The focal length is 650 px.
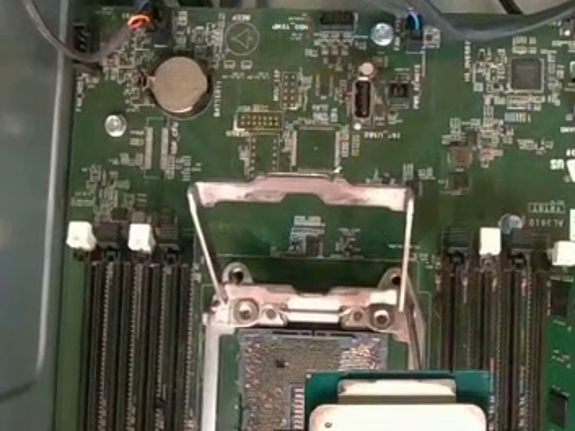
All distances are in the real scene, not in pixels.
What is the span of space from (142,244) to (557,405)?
0.14 m

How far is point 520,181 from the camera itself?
0.22 meters

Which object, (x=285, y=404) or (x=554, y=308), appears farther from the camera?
(x=285, y=404)

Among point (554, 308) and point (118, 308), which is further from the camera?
point (118, 308)

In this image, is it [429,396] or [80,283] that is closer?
[429,396]

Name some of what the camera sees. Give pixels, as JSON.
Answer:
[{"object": "cpu cover", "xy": [303, 194]}]

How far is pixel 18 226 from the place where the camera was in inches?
8.52

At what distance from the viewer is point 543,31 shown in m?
0.22

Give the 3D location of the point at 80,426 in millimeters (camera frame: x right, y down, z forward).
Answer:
(-71, 73, 232)

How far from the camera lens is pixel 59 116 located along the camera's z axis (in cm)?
23.6

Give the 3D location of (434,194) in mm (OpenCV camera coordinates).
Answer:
(51, -7, 223)

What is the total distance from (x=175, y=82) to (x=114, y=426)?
122 mm

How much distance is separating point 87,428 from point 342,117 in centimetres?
14.0

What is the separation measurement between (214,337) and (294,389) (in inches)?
1.29

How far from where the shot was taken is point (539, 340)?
210mm

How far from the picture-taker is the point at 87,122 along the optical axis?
0.24 meters

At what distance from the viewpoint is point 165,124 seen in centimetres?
23.7

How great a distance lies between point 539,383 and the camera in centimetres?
21.0
